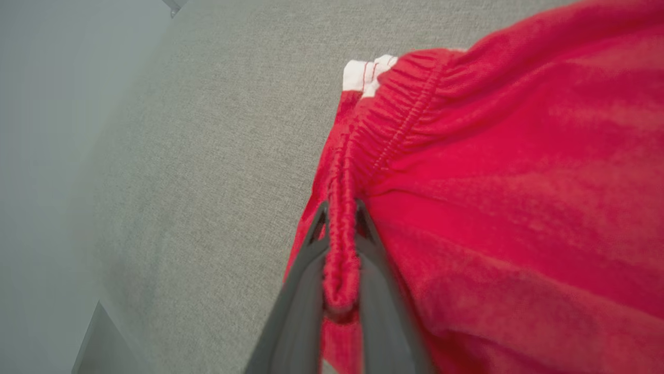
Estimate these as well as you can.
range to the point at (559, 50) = 103 millimeters
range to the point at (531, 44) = 104 millimeters
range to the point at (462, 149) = 119 millimeters
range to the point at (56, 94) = 549 millimeters
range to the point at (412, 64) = 127 millimeters
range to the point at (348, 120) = 133 millimeters
